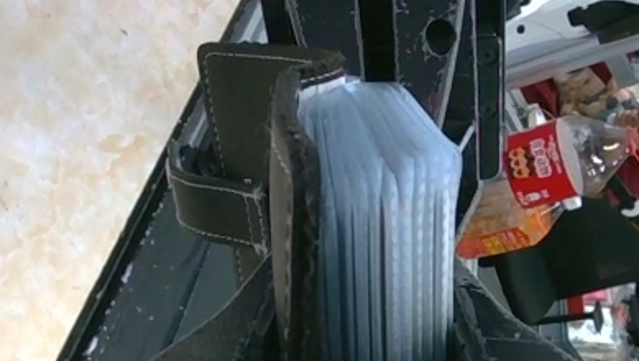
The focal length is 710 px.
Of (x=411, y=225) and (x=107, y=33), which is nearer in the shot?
(x=411, y=225)

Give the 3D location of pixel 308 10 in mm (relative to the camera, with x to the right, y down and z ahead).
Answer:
(-3, -44, 183)

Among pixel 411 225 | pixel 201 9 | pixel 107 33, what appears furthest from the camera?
pixel 201 9

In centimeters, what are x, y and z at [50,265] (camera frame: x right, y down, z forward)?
(-18.1, 5.7, 49.2)

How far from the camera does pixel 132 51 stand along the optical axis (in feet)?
2.016

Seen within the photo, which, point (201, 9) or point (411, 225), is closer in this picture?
point (411, 225)

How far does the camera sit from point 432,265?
9.2 cm

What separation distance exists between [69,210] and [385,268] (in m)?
0.466

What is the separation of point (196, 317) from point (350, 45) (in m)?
0.443

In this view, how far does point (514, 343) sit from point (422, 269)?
1.8cm

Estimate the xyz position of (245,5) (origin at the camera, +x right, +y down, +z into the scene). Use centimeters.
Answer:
(-7.9, -19.1, 78.1)

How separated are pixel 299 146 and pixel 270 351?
0.096 ft

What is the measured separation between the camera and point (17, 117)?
1.640 feet

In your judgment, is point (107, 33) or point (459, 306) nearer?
point (459, 306)

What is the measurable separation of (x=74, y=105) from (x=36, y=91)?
3.2cm

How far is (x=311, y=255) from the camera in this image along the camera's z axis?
0.294 feet

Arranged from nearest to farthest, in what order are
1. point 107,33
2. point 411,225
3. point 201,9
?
point 411,225 → point 107,33 → point 201,9

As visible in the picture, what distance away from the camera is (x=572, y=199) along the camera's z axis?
3.162 ft

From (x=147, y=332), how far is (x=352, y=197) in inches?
19.14

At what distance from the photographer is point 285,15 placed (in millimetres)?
194

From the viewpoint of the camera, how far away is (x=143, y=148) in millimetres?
595

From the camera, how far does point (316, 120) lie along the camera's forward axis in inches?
4.14

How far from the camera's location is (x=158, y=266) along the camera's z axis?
0.572m
